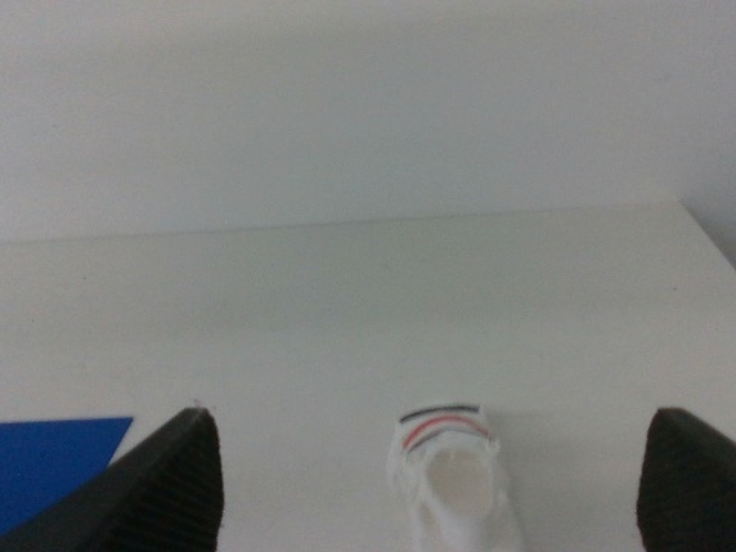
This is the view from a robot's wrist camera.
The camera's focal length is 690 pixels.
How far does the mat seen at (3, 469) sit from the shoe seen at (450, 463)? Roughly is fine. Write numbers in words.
twenty-six centimetres
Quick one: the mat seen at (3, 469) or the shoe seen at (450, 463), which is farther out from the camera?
the mat
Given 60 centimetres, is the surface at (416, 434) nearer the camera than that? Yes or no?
yes
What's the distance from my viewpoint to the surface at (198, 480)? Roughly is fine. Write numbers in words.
eleven centimetres
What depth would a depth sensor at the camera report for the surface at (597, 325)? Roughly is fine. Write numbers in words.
forty-six centimetres
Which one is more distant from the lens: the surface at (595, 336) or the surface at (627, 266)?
the surface at (627, 266)
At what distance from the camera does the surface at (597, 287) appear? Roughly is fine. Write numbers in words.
fifty centimetres
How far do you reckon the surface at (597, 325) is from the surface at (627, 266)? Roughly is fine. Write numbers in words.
ten centimetres
